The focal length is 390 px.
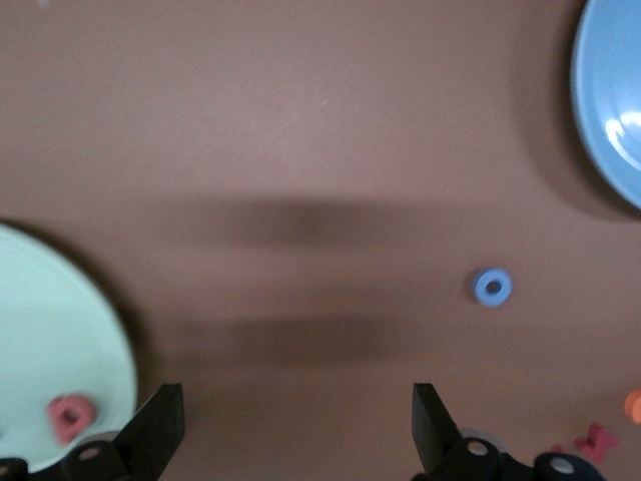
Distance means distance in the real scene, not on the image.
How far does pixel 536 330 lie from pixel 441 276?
0.086 m

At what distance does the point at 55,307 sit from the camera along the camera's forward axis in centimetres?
24.5

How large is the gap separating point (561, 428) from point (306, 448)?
19.8cm

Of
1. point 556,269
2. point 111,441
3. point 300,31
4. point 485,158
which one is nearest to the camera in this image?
point 111,441

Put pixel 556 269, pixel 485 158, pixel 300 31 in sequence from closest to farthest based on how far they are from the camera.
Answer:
1. pixel 300 31
2. pixel 485 158
3. pixel 556 269

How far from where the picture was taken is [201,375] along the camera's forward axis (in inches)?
10.58

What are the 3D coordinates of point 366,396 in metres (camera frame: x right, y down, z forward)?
(0.031, 0.110, 0.282)

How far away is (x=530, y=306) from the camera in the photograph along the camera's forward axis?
0.275 meters

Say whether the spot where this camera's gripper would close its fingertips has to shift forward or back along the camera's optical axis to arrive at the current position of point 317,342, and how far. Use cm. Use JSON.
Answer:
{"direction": "forward", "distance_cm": 10.6}

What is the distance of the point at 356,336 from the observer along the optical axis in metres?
0.271

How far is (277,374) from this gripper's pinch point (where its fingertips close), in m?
0.115

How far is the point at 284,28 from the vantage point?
226 mm

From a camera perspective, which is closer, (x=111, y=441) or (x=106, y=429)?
(x=111, y=441)

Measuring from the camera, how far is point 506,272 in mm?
268

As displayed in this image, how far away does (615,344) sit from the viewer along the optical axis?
28.8 cm

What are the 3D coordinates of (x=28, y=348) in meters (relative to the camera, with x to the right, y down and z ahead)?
(-0.192, 0.067, 0.250)

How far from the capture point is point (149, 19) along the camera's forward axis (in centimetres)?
22.0

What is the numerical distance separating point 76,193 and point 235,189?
0.318 ft

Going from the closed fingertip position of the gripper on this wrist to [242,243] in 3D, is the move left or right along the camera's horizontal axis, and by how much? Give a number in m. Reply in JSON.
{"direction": "left", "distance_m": 0.042}

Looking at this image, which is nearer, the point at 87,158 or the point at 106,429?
the point at 87,158

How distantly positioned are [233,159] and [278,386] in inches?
6.25

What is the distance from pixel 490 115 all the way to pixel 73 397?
326 mm

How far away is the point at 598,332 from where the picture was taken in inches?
11.19

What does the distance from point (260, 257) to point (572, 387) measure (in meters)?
0.254

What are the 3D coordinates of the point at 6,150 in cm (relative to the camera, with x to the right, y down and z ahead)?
(-18.8, -5.6, 22.9)

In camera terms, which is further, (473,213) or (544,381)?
(544,381)

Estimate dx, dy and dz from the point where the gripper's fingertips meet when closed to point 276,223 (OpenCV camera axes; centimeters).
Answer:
(-2.0, -7.6, 8.6)
